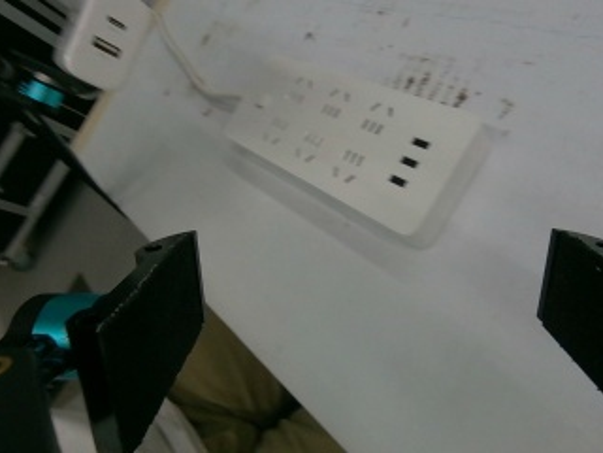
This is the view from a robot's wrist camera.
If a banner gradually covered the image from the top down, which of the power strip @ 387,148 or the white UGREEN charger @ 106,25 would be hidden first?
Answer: the white UGREEN charger
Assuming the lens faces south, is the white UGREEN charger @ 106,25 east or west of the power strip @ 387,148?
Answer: east
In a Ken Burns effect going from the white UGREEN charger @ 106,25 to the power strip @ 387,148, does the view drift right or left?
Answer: right
